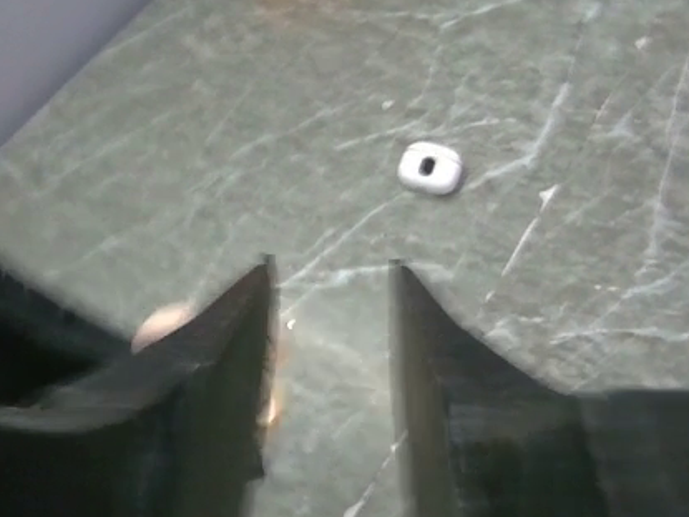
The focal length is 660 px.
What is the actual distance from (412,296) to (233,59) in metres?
0.61

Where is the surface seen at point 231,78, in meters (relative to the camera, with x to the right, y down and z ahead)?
(-0.118, -0.188, 0.672)

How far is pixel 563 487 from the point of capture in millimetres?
42

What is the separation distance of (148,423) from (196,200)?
1.842 ft

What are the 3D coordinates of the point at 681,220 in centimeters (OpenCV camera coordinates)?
(27.6, -3.1, 52.8)

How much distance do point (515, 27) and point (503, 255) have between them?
255 millimetres

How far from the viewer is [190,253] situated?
591mm

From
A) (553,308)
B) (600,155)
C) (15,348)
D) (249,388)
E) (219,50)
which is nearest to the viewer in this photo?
(249,388)

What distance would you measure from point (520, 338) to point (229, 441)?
0.43 metres

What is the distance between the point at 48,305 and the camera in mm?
242

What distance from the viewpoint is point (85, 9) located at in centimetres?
71.7

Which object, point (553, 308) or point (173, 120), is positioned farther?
point (173, 120)

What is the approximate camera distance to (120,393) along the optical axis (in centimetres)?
8.1

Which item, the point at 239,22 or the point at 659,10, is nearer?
the point at 659,10

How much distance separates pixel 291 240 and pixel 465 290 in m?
0.16

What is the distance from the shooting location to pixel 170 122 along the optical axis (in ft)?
2.17

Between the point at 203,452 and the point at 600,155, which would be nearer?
the point at 203,452

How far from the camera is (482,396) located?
7.9cm

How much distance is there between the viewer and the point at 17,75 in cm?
68.9

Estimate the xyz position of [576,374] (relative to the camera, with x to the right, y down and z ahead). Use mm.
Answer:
(173, 86, 492)

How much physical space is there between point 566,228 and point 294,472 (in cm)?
29.1

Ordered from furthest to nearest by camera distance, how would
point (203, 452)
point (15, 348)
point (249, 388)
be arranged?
point (15, 348)
point (249, 388)
point (203, 452)

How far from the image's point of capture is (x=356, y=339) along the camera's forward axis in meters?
0.53
